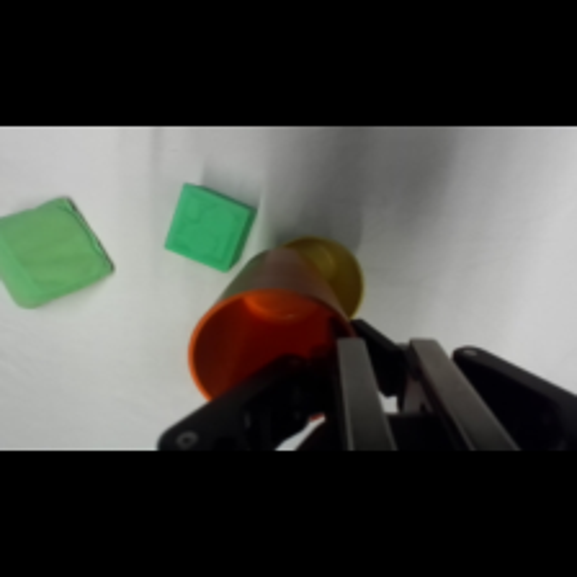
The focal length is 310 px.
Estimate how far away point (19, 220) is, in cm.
27.0
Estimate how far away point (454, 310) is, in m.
0.32
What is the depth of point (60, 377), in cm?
34.6
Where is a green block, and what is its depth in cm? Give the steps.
Position in the image: (209, 227)
Opposite edges: (176, 215), (243, 240)
Size in the image = √((243 − 176)² + (240 − 215)²) = 72 px
Physical size ≈ 5.7 cm
Depth = focal length × physical size ÷ size in the image = 310 × 5.7 ÷ 72 = 24.5 cm
